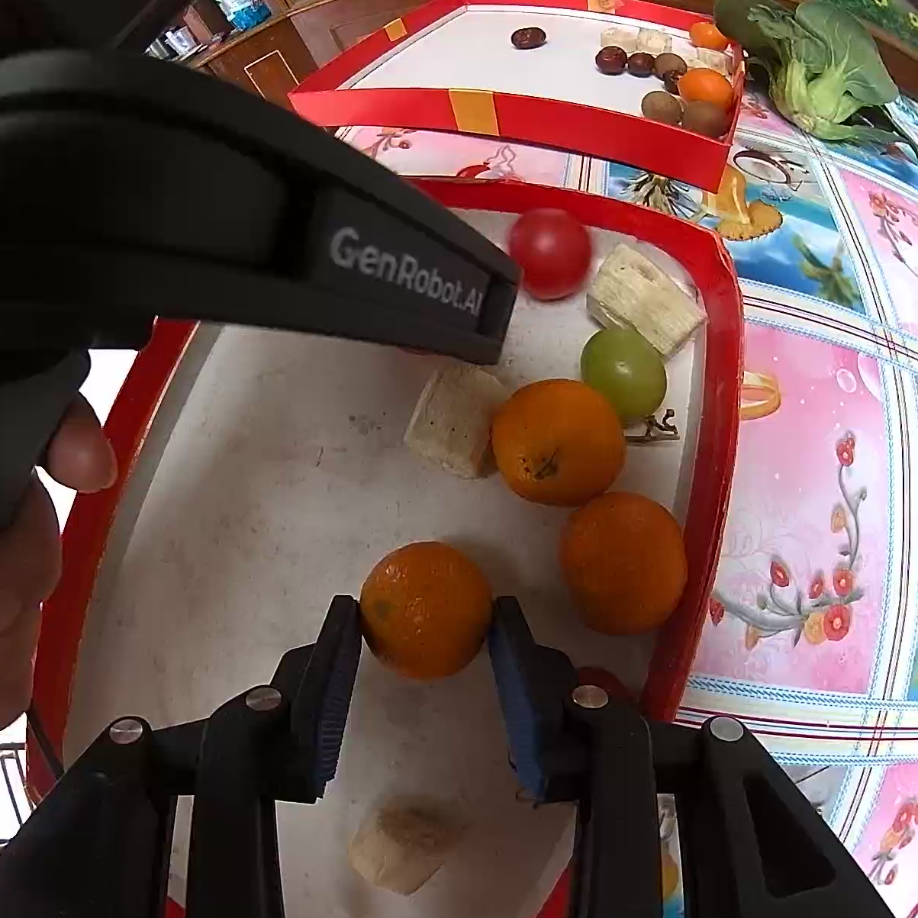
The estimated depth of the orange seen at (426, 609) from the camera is 10.8 cm.
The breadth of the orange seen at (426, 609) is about 3.3 cm.
